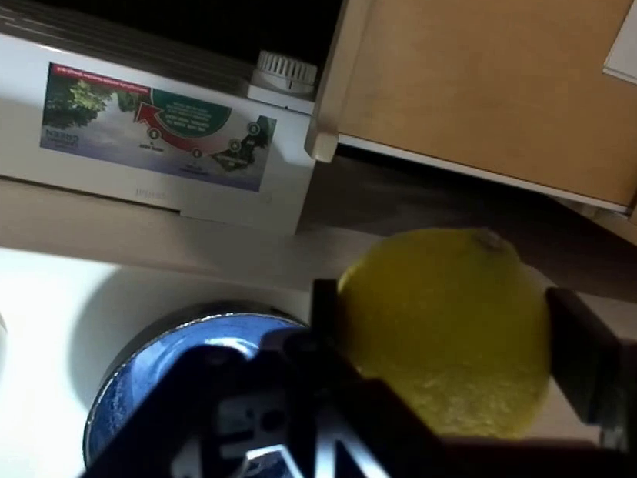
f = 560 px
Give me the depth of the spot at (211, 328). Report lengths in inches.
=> Around 15.8 in.
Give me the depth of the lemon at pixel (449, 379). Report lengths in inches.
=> Around 5.5 in.
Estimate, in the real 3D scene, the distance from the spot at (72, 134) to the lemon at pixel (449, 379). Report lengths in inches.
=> Around 19.1 in.
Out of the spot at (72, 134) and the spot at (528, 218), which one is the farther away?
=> The spot at (528, 218).
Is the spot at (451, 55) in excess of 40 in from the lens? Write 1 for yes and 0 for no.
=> 0
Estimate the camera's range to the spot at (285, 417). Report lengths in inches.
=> Around 4.6 in.
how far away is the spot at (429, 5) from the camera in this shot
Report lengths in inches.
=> Around 18.4 in.
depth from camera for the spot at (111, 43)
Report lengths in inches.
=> Around 24.3 in.
